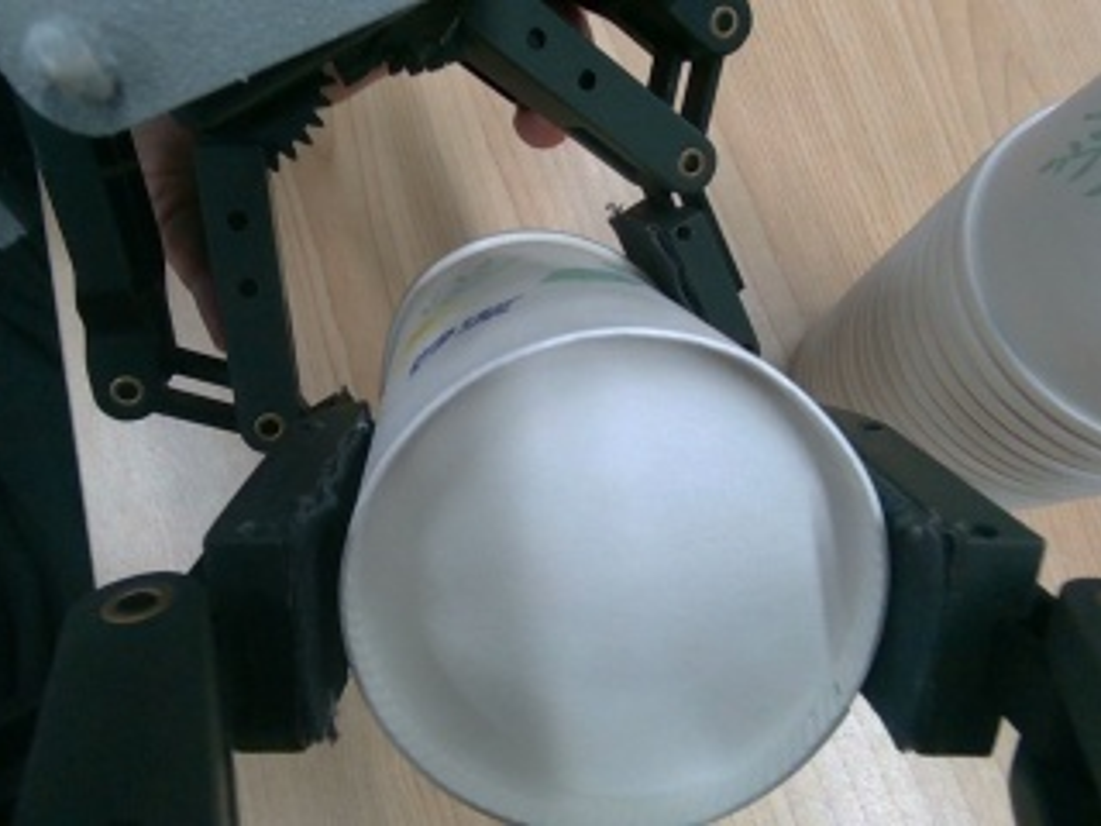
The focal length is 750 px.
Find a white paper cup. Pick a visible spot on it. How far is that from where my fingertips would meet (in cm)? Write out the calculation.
Where the fingertips would meet: pixel (573, 456), depth ~ 11.2 cm
White paper cup: pixel (614, 555), depth ~ 7.3 cm
Forward = object depth - fingertip depth = 7.3 - 11.2 = -3.9 cm
Right of the fingertips ~ 0.1 cm
Down from the fingertips ~ 0.8 cm
Total distance = sqrt(forward**2 + right**2 + down**2) = sqrt((-3.9)**2 + 0.1**2 + 0.8**2) = 4.0 cm
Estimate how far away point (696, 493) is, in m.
0.07
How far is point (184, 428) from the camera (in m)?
0.23
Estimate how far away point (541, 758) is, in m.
0.08
